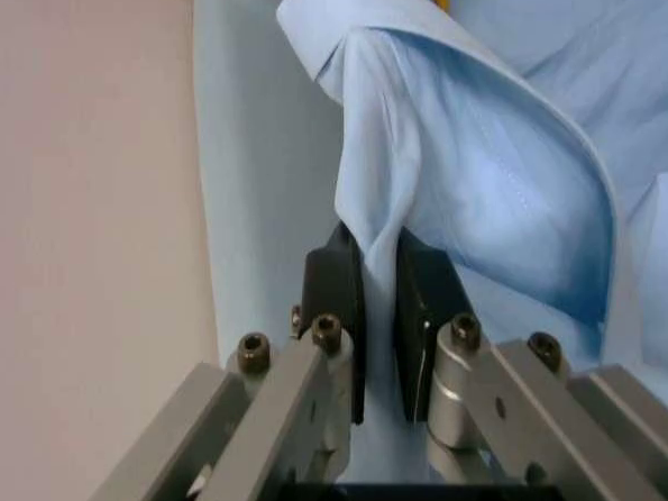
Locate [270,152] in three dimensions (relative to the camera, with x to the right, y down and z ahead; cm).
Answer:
(-10.3, -11.9, 58.7)

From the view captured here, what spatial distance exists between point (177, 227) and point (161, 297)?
0.303ft

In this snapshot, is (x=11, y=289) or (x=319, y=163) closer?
(x=11, y=289)

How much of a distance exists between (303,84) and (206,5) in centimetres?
21.1

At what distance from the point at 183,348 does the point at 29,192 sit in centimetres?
23.7

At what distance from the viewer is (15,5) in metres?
0.516

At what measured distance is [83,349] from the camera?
1.407 ft

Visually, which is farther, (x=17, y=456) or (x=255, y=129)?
(x=255, y=129)

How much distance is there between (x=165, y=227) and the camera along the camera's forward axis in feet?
1.799

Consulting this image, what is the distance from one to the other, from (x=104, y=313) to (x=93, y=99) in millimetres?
258

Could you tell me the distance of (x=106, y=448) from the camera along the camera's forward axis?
1.346ft

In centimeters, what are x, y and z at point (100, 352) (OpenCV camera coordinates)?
(-28.3, 9.2, 43.9)

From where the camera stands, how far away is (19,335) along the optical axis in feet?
1.298

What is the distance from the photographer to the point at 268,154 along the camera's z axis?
58.5 cm

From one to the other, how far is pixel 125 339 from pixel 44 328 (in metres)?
0.083

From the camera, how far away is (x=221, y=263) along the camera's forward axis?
518 mm

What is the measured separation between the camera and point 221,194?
54.7 centimetres

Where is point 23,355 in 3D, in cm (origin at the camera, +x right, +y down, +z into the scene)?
(-33.7, 8.5, 39.2)

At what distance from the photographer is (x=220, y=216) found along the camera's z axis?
21.22 inches

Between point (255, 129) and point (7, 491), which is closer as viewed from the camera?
point (7, 491)

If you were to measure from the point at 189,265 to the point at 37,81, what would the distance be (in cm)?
27.7
